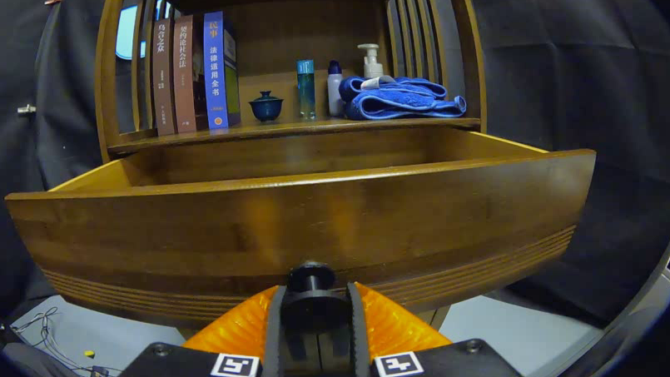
1. Estimate depth: the small dark lidded cup @ (265, 106).
roughly 506 mm
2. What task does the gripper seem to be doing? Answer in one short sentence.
It seems to be opening or closing a wooden drawer by its knob.
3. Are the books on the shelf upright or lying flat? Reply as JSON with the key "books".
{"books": "upright"}
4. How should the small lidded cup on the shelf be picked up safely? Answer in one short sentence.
Grip it gently around the body and keep it level so the lid doesn't fall off.
5. Depth reading at the wooden drawer @ (297, 229)?
roughly 140 mm
